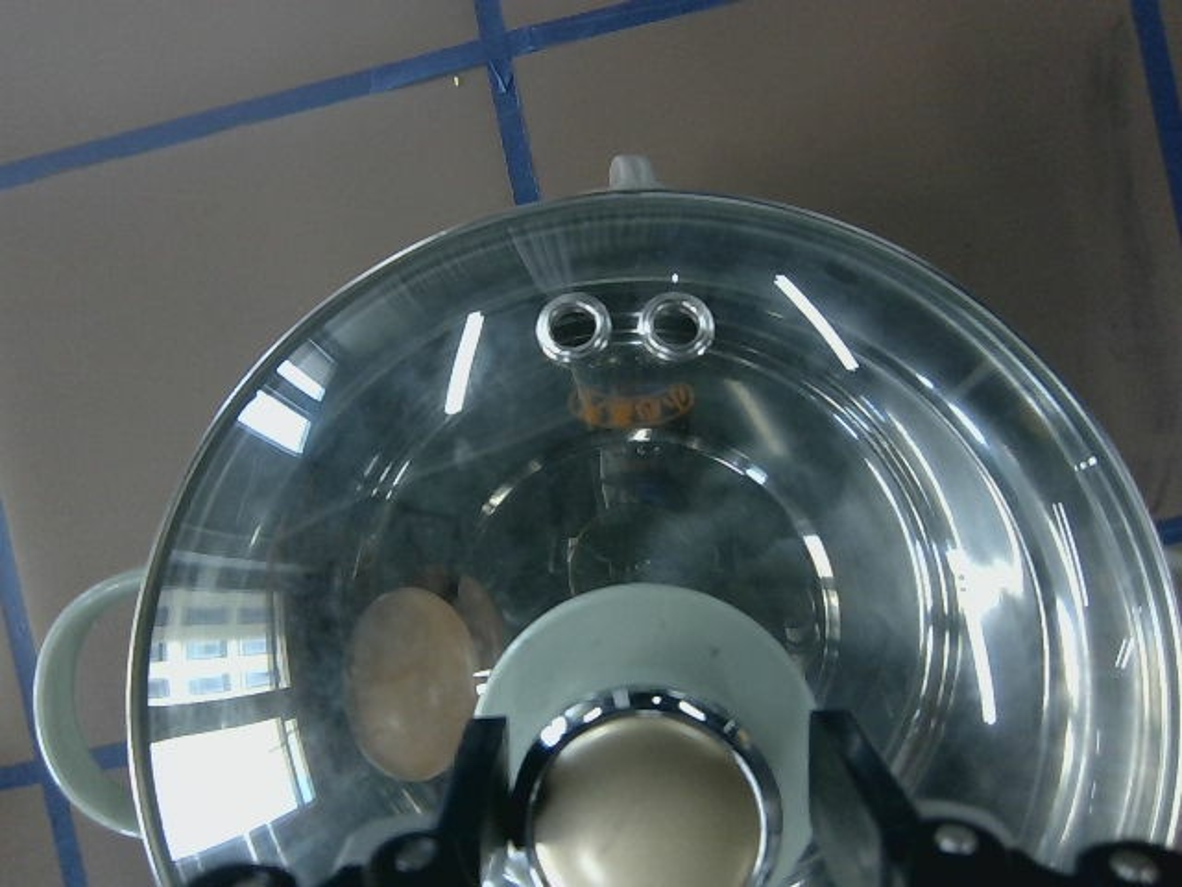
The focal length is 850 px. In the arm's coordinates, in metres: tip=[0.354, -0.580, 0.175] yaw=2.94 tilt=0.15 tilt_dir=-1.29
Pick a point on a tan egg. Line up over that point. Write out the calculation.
Tan egg: pixel (412, 651)
Where the gripper would land: (660, 758)
Gap right in the image ≈ -0.064 m
Gap up in the image ≈ 0.008 m
Image right, in the arm's axes = (cos(yaw), sin(yaw)) = (cos(2.94), sin(2.94)) = (-0.980, 0.200)
Image up, in the arm's axes = (-sin(yaw), cos(yaw)) = (-0.200, -0.980)
Move = gap right · image right + gap up · image up = -0.064 · (-0.980, 0.200) + 0.008 · (-0.200, -0.980) = (0.061, -0.021) m
New position = tip + move = (0.354, -0.580) + (0.061, -0.021) = (0.415, -0.601) m
Length of the move = √(0.061² + (-0.021)²) = 0.065 m
Lined up already (within 0.02 m)? 0.065 ≥ 0.02, so no
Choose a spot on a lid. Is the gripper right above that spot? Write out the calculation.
Lid: pixel (926, 448)
Where the gripper would land: (660, 758)
Gap right in the image ≈ 0.065 m
Gap up in the image ≈ 0.058 m
Image right, in the arm's axes = (cos(yaw), sin(yaw)) = (cos(2.94), sin(2.94)) = (-0.980, 0.200)
Image up, in the arm's axes = (-sin(yaw), cos(yaw)) = (-0.200, -0.980)
Move = gap right · image right + gap up · image up = 0.065 · (-0.980, 0.200) + 0.058 · (-0.200, -0.980) = (-0.075, -0.044) m
New position = tip + move = (0.354, -0.580) + (-0.075, -0.044) = (0.279, -0.624) m
Length of the move = √((-0.075)² + (-0.044)²) = 0.087 m
Lined up (within 0.02 m)? 0.087 ≥ 0.02, so no
